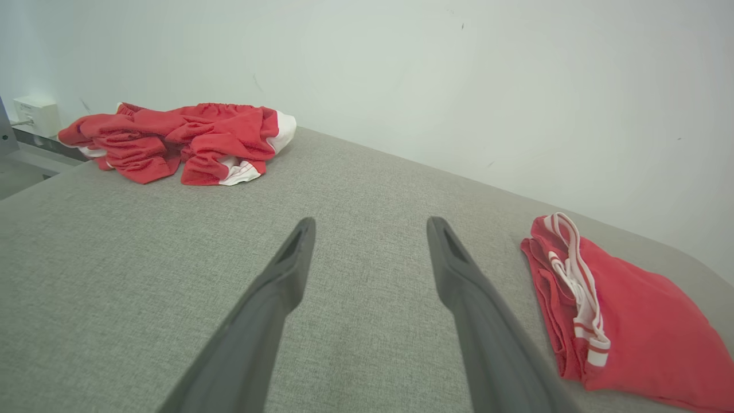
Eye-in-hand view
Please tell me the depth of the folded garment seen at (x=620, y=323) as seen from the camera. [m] 0.23 m
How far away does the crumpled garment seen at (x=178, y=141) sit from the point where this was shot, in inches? 11 in
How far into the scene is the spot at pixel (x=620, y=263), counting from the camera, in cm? 29 cm
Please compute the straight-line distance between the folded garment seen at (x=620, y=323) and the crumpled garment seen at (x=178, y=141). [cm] 46 cm
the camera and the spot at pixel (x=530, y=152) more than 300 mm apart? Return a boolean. true
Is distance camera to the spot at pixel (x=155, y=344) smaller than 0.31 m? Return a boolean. true
